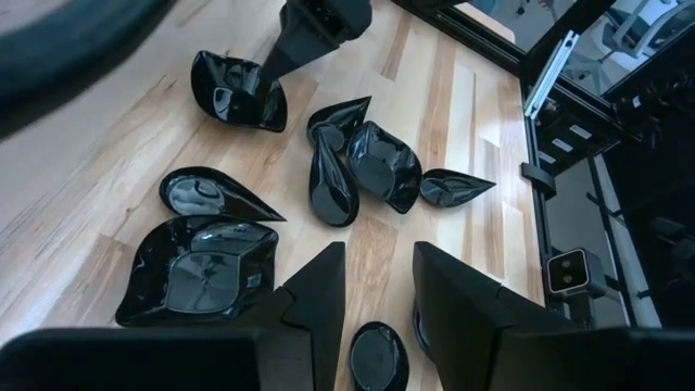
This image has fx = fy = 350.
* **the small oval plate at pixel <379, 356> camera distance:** 27 centimeters
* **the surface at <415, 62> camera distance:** 53 centimeters
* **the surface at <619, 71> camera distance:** 278 centimeters
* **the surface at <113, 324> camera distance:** 22 centimeters
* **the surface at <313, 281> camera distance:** 8 centimeters
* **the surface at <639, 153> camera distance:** 225 centimeters
